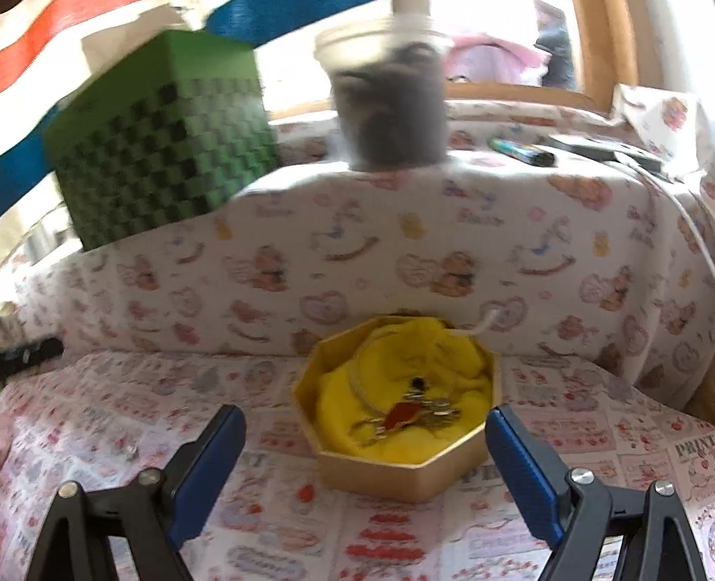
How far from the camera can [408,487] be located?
139 mm

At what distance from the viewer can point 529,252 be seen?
7.30 inches

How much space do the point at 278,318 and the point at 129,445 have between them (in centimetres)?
17.2

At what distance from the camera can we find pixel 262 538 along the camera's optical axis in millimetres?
135

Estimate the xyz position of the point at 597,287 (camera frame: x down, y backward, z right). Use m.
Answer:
(-0.006, -0.188, 0.171)

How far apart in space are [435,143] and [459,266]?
0.083 meters

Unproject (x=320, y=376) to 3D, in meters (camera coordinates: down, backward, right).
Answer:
(0.058, -0.213, -0.025)

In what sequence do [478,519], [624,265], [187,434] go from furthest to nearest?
[187,434]
[624,265]
[478,519]

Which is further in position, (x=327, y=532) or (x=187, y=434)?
(x=187, y=434)

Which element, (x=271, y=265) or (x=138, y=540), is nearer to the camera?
(x=138, y=540)

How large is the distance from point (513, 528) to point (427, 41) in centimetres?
27.6

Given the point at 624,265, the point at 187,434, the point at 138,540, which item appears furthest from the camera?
the point at 187,434

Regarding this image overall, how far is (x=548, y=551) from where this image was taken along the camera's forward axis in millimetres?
99

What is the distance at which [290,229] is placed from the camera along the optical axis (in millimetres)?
214

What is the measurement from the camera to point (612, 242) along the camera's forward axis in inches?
6.70

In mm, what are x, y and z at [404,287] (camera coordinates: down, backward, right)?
(-2, -223, 32)

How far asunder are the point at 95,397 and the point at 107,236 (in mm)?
175

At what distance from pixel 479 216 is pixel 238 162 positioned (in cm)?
17.4

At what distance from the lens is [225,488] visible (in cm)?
16.6

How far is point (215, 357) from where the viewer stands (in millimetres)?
285

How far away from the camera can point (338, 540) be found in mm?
133

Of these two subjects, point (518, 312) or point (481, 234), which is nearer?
point (481, 234)

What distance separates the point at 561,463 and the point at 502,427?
25mm
